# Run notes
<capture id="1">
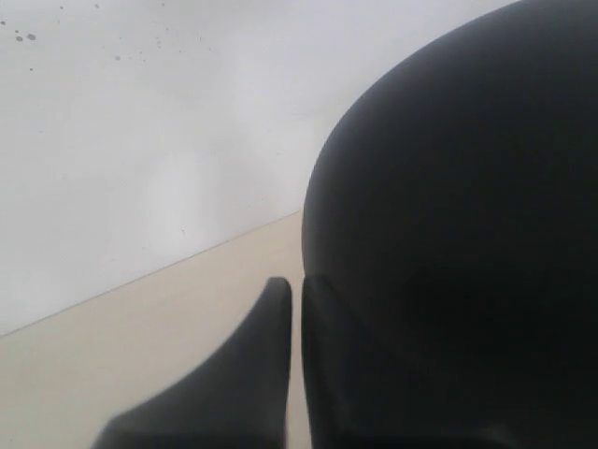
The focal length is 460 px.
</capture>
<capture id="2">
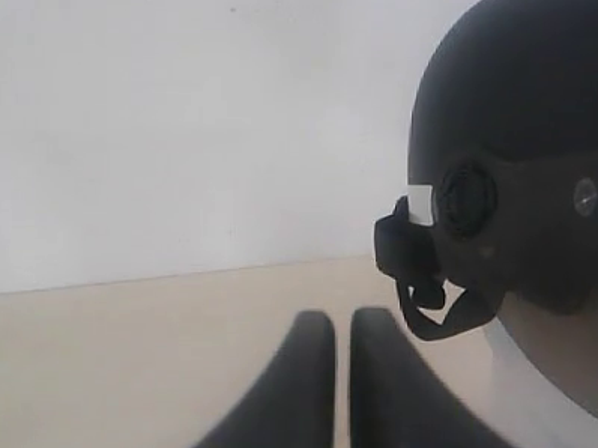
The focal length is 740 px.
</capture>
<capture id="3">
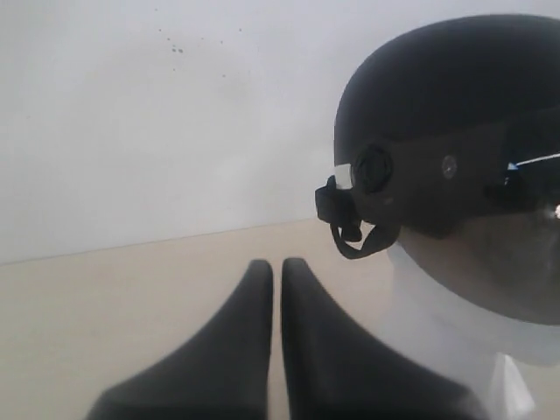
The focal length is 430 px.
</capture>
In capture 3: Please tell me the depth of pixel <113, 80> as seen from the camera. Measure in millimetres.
639 millimetres
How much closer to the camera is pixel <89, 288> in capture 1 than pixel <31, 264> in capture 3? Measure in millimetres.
106 millimetres
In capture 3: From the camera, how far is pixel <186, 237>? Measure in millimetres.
774 millimetres
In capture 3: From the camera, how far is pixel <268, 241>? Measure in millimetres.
763 millimetres
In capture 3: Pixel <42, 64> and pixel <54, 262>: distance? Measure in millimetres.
312 millimetres
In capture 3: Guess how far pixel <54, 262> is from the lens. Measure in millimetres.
708 millimetres
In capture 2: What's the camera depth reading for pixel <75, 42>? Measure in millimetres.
675 millimetres
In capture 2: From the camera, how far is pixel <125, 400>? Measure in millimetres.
635 millimetres
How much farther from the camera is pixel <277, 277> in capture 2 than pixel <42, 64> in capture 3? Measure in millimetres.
208 millimetres
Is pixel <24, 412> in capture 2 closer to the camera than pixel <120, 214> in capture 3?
yes
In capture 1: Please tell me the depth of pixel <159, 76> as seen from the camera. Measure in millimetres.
487 millimetres
